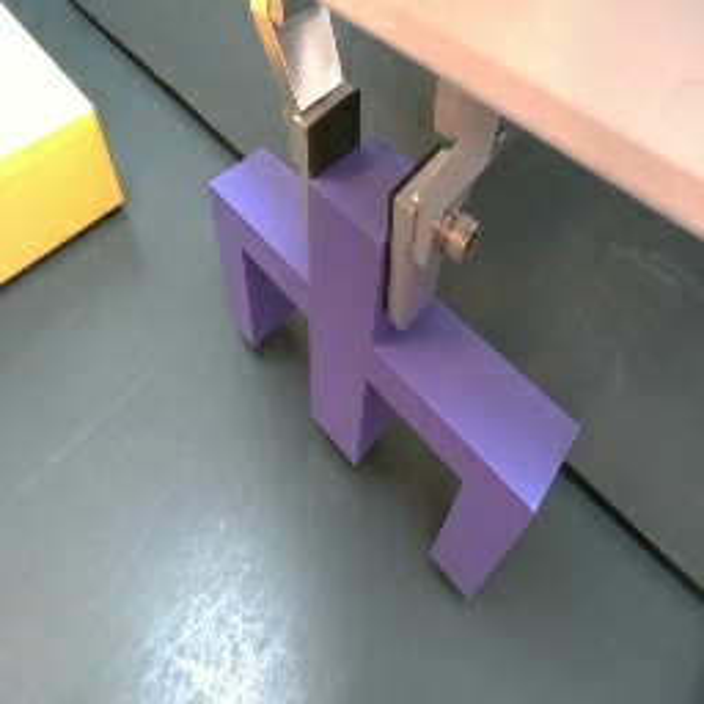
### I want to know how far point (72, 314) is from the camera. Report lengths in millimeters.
242 millimeters.

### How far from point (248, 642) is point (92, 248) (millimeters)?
203 millimeters.

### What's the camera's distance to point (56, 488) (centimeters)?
19.8 centimeters.

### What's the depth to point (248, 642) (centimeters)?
17.5 centimeters.

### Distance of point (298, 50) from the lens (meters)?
0.122 meters.

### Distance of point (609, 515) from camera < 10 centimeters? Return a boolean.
False

